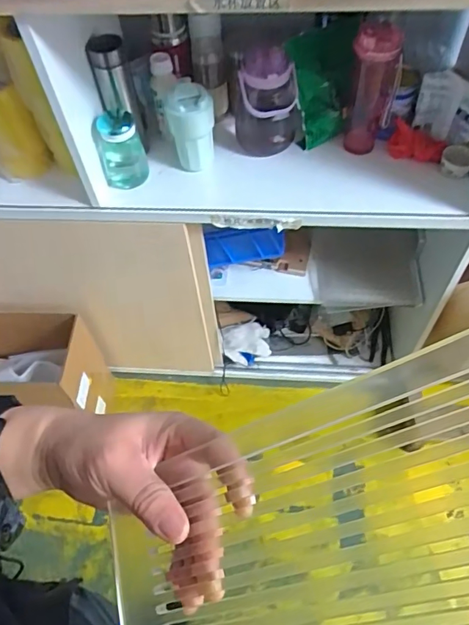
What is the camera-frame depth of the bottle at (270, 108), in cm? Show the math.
Edges: (261, 46), (266, 157)
Actual size across the view ≈ 21.5 cm
Apparent size = √((266 - 261)² + (157 - 46)²) = 111 px
Focal length ≈ 480 px
Distance from the camera = focal length × actual size / apparent size = 480 × 21.5 / 111 = 93.0 cm
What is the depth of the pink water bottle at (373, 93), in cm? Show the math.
Edges: (380, 16), (367, 154)
Actual size across the view ≈ 25.5 cm
Apparent size = √((380 - 367)² + (154 - 16)²) = 139 px
Distance from the camera = focal length × actual size / apparent size = 480 × 25.5 / 139 = 88.1 cm
